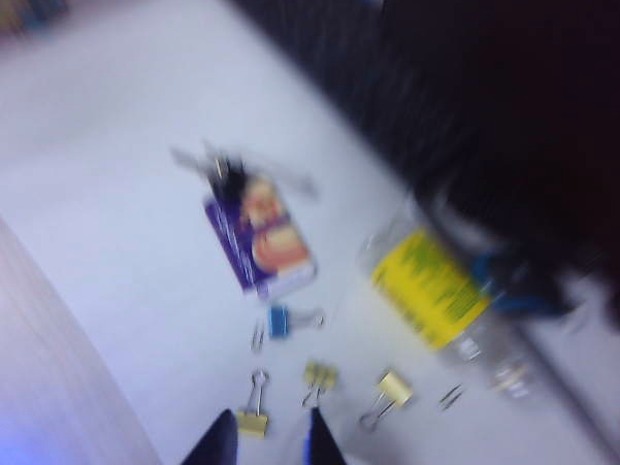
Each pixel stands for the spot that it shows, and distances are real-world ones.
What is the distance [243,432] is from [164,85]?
35.8cm

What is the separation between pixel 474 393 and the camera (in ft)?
1.343

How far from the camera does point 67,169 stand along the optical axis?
459 millimetres

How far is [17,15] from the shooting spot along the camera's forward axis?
516mm

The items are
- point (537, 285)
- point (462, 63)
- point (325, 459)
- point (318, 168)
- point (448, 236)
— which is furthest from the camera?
point (318, 168)

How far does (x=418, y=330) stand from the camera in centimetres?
40.6

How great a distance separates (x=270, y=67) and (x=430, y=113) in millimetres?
185

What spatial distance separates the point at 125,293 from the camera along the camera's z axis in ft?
1.371

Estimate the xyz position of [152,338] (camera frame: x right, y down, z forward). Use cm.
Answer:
(-13.5, 9.1, 40.4)

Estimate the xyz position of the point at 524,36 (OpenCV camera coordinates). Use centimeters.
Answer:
(14.3, -13.1, 31.1)

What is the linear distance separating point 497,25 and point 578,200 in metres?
0.141

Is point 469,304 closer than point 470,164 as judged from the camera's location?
Yes

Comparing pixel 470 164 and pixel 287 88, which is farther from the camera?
pixel 287 88

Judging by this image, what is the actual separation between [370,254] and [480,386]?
0.152 metres

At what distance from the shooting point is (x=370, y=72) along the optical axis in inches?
19.78

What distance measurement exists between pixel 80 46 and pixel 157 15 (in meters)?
0.091

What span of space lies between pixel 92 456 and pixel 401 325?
284 mm

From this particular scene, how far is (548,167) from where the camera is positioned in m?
0.357

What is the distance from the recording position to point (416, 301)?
0.385 meters

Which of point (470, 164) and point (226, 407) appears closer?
point (226, 407)

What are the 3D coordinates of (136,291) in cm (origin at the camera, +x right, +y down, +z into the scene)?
(-15.3, 5.2, 41.9)

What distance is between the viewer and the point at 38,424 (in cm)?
39.9

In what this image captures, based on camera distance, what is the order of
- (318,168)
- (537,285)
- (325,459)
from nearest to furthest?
1. (325,459)
2. (537,285)
3. (318,168)
